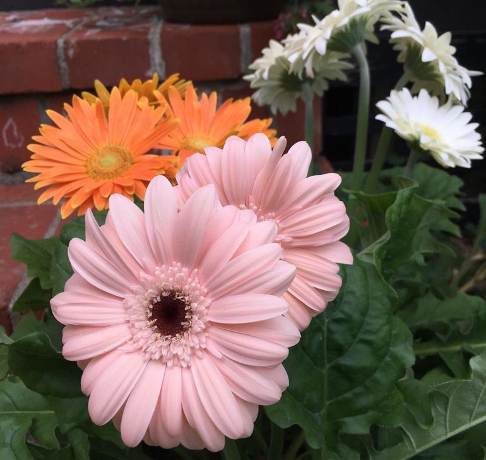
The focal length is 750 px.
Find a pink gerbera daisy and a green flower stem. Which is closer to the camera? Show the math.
Pink gerbera daisy: pixel (178, 318), depth ≈ 33.1 cm
Green flower stem: pixel (359, 138), depth ≈ 50.3 cm
Depths: 33.1 < 50.3
Closer to the camera: pink gerbera daisy
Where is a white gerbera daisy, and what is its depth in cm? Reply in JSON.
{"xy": [433, 126], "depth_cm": 48.5}
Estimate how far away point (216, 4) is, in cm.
63.7
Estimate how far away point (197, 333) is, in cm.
32.8
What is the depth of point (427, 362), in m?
0.51
